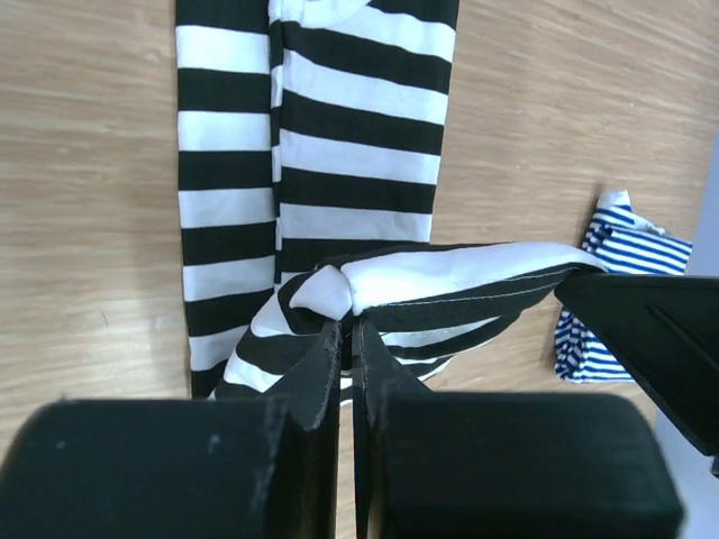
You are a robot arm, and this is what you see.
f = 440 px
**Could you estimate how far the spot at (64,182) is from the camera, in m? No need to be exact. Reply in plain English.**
Somewhere near 0.20 m.

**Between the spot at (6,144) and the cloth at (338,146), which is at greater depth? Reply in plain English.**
The cloth at (338,146) sits farther back.

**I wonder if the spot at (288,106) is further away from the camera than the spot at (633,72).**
No

